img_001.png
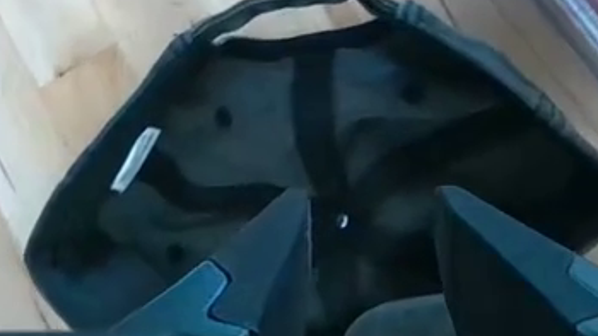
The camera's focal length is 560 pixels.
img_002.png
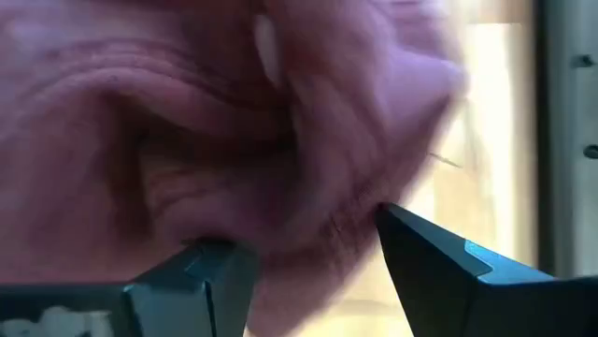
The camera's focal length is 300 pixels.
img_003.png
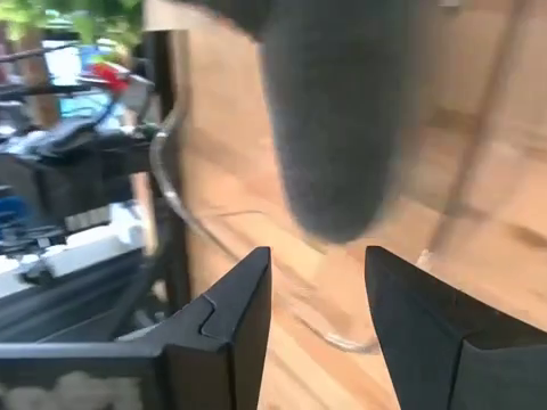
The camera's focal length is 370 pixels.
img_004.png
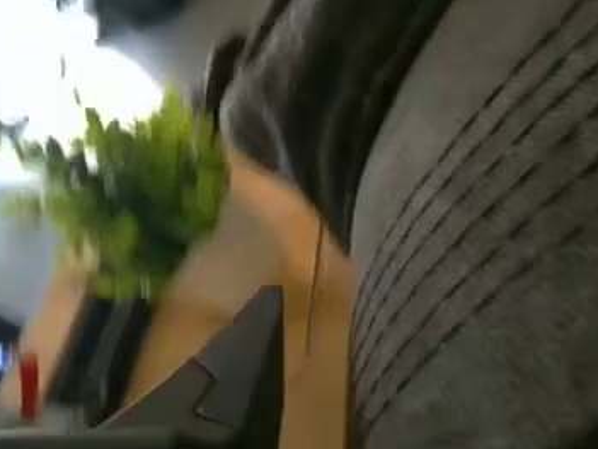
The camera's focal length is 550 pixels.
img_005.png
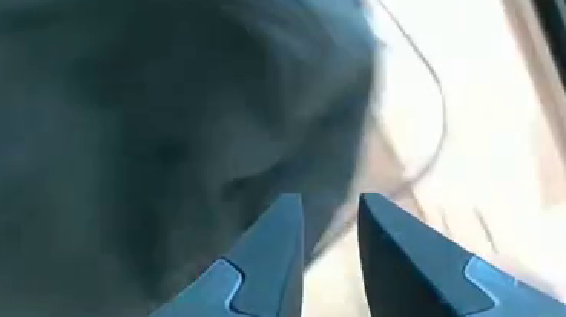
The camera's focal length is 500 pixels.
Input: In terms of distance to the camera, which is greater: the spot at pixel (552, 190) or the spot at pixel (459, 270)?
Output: spot at pixel (552, 190)
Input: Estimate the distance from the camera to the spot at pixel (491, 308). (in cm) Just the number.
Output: 6.0
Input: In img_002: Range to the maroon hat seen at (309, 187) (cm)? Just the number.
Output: 9.0
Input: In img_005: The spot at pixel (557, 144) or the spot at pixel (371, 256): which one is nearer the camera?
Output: spot at pixel (371, 256)
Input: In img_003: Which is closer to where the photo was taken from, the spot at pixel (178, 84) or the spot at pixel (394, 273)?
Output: spot at pixel (394, 273)
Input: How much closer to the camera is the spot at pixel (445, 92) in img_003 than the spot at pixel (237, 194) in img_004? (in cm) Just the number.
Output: 25.0
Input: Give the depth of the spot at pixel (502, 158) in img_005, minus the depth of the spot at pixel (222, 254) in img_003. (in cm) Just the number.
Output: -15.5
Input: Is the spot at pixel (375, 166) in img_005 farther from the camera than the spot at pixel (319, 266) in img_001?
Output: Yes.
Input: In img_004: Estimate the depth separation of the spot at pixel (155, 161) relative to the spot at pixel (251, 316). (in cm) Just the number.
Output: 19.3
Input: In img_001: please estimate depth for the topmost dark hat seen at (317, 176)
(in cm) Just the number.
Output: 23.7
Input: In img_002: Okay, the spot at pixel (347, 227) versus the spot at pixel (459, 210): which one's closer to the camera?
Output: spot at pixel (347, 227)
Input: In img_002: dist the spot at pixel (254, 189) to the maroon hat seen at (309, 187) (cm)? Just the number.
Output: 1.7
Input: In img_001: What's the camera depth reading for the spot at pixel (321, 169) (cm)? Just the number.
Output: 23.6
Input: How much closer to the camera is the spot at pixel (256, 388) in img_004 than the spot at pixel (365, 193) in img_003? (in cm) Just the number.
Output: 9.5
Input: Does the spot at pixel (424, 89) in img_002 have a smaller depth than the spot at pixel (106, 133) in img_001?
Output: Yes.
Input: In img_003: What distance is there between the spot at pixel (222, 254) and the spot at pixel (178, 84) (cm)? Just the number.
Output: 20.5
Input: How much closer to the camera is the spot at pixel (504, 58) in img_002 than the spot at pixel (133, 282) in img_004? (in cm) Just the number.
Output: 6.4
